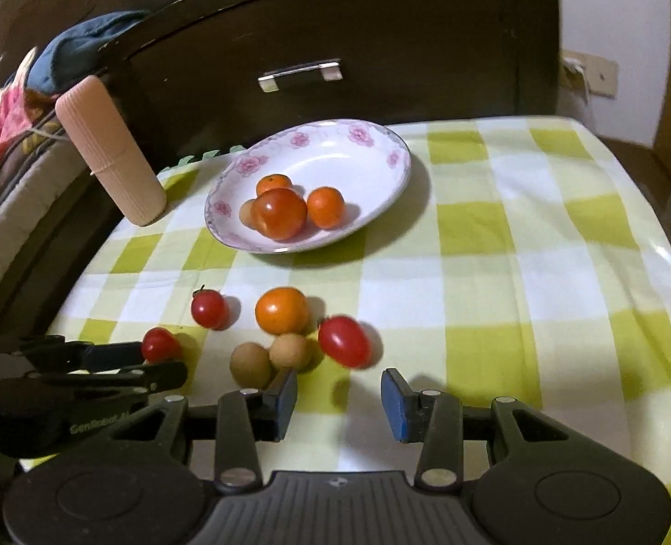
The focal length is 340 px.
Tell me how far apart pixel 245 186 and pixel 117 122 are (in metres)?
0.163

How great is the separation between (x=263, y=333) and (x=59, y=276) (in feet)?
0.999

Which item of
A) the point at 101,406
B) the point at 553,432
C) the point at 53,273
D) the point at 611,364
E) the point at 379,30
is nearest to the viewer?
the point at 553,432

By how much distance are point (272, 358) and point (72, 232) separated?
35.2 cm

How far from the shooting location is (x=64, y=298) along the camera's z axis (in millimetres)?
317

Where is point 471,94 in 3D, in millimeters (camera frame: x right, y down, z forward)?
(143, -192, 309)

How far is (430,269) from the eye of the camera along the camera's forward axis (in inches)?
9.11

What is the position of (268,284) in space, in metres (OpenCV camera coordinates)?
(-0.051, 0.009, 0.260)

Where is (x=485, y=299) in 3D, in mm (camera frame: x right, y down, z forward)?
(97, 17, 205)

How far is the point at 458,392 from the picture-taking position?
0.174 metres

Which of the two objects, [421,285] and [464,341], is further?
[421,285]

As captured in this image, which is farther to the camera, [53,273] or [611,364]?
[53,273]

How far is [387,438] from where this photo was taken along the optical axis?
0.552 ft

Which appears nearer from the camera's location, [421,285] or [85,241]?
[421,285]

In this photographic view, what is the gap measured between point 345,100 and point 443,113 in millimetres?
110

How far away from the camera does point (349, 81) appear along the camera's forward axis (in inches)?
13.05

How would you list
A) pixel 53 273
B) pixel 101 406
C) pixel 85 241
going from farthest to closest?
pixel 85 241, pixel 53 273, pixel 101 406

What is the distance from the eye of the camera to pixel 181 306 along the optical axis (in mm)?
267

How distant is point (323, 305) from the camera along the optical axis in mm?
236

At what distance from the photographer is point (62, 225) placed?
331 mm

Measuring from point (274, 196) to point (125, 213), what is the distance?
222mm

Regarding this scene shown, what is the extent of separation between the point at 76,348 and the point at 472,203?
0.318 m

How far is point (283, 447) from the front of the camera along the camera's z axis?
0.582ft
